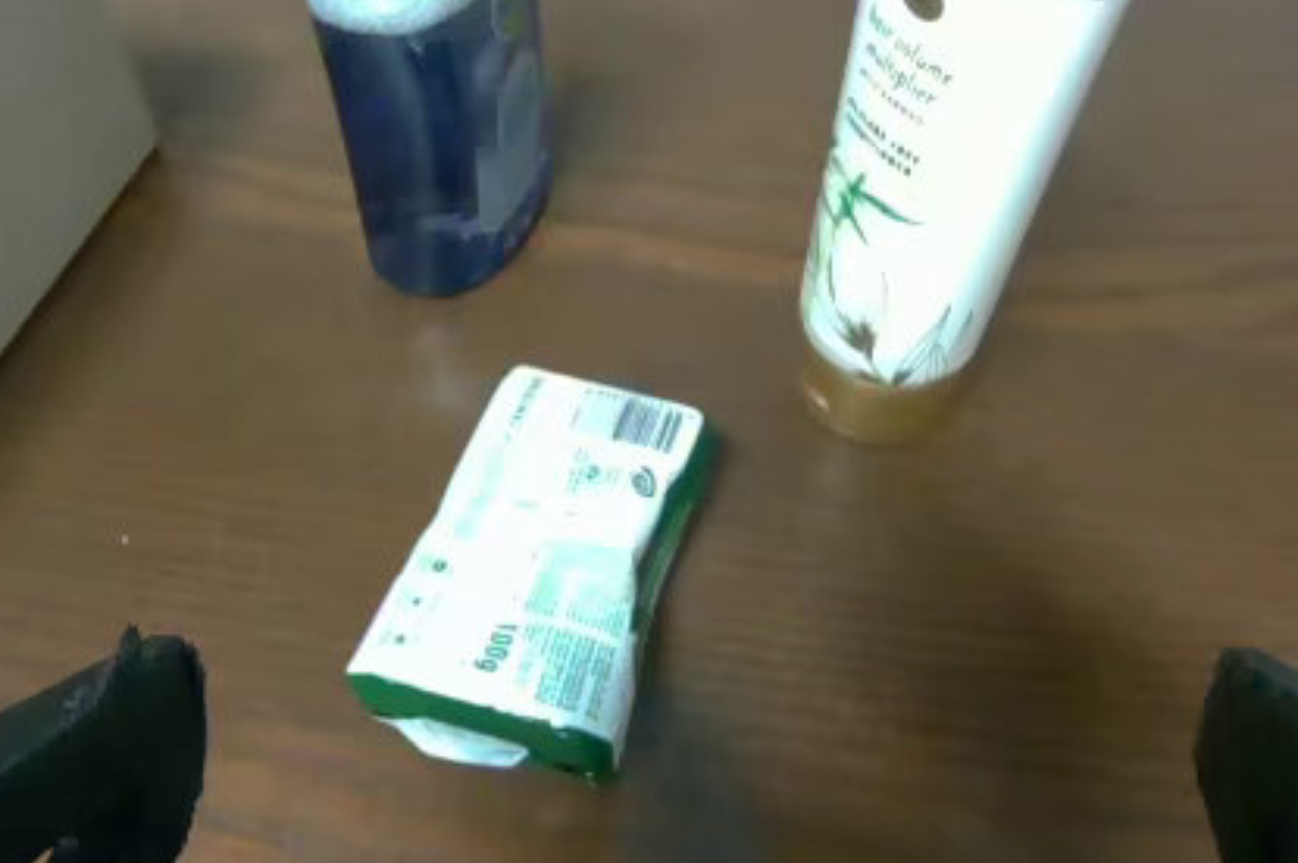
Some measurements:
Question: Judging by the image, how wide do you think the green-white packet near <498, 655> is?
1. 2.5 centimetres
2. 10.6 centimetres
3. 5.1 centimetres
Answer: 3

